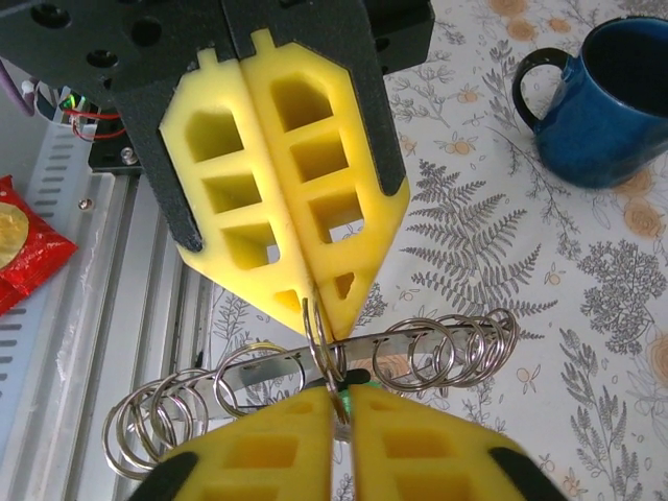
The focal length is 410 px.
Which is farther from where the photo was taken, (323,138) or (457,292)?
(457,292)

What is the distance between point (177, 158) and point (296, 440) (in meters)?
0.059

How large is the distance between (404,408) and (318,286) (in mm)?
30

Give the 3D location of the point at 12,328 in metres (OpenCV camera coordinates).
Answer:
(-0.222, 0.053, 0.275)

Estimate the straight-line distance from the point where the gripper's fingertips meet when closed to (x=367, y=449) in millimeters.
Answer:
30

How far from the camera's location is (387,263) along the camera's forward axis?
11.48 inches

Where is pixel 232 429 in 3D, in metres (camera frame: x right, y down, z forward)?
(-0.018, 0.031, 0.071)

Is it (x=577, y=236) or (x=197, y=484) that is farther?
(x=577, y=236)

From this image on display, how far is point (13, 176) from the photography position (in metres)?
0.327

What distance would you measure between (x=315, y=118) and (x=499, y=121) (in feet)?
0.989

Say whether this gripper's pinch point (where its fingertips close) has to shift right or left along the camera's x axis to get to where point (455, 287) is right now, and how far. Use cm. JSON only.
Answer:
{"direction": "right", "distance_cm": 8.1}

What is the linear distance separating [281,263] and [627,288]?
0.955ft

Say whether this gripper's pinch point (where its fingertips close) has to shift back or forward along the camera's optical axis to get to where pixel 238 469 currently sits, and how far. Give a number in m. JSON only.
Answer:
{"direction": "back", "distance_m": 0.034}

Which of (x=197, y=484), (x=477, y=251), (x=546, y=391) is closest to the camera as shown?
(x=197, y=484)

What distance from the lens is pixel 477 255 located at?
0.293 meters

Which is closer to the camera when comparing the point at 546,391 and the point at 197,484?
the point at 197,484

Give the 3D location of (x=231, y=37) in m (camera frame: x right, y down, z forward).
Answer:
(-0.021, -0.042, 0.080)

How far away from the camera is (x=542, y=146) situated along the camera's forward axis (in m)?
0.318

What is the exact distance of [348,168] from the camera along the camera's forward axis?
8.5 cm

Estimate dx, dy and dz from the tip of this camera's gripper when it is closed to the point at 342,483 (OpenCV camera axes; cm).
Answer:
(0.2, 10.0, 14.1)

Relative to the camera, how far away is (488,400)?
25.2 cm

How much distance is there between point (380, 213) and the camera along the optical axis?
0.086m

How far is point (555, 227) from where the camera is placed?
30.2 centimetres

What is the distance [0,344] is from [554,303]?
1.236 ft

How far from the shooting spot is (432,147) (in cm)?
33.4

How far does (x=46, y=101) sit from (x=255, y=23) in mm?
381

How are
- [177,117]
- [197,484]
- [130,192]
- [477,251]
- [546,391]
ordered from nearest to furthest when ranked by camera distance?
[197,484] → [177,117] → [546,391] → [477,251] → [130,192]
